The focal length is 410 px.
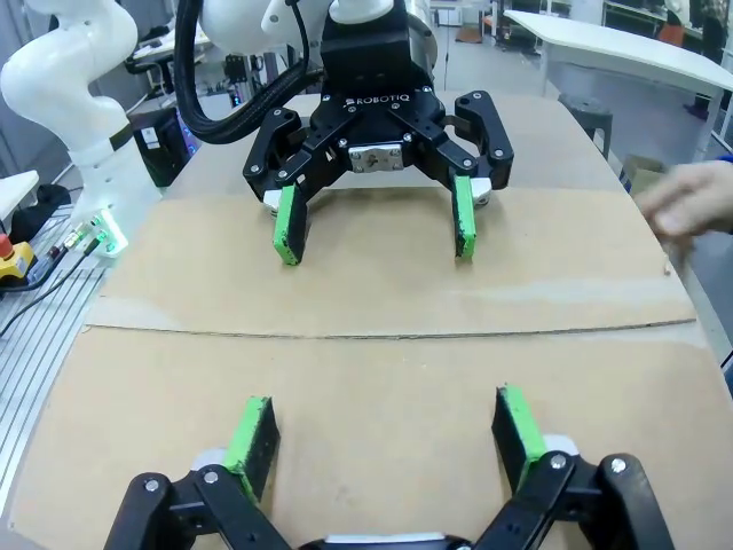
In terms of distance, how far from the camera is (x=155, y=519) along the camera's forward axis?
81 mm

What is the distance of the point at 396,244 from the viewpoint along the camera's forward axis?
21.6cm

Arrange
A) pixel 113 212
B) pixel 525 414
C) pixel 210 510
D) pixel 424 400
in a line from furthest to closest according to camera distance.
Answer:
pixel 113 212 → pixel 424 400 → pixel 525 414 → pixel 210 510

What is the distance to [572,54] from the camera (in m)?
1.077

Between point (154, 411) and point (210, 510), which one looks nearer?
point (210, 510)

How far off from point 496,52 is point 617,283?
4668mm

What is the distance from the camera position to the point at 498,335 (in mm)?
162

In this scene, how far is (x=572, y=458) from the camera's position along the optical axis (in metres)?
0.092

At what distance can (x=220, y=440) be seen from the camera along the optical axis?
137 millimetres

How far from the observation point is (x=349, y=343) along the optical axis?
0.540ft

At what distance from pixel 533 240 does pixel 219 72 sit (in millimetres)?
2107

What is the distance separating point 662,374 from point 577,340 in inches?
1.65

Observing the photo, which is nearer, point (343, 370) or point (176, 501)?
point (176, 501)

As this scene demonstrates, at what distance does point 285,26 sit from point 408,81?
0.308 ft

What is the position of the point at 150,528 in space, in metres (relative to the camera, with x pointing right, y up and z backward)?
(-0.052, -0.059, -0.078)

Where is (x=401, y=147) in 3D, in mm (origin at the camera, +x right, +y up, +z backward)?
(18, 75, -217)

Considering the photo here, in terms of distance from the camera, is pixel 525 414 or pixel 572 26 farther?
pixel 572 26

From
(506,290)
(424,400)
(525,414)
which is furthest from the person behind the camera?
(506,290)

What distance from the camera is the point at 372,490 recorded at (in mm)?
123

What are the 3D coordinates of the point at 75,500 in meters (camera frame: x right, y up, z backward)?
(-0.114, -0.084, -0.117)

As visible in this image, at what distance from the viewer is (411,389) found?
149mm

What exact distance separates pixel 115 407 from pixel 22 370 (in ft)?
1.744

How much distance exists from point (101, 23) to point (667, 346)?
2.343ft
